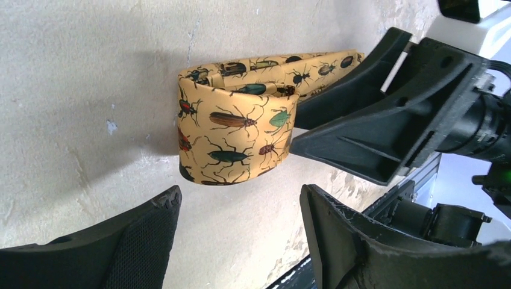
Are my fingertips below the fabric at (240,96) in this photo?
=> Yes.
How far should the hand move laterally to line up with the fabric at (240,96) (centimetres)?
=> For the fabric: 0.3 cm to the left.
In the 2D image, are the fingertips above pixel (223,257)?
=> Yes.
